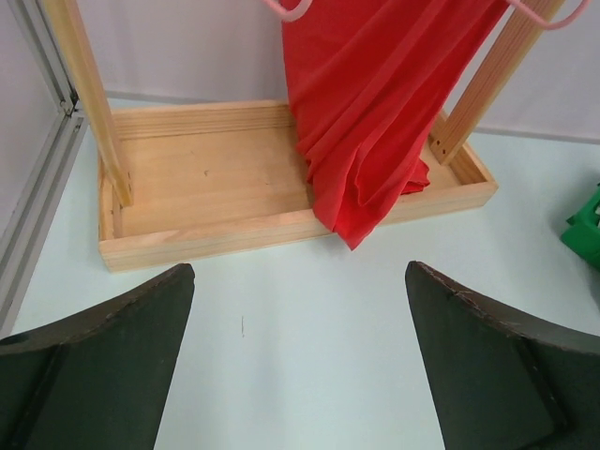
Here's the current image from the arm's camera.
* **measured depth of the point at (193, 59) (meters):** 0.600
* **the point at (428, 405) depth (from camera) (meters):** 0.409
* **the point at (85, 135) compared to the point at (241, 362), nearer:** point at (241, 362)
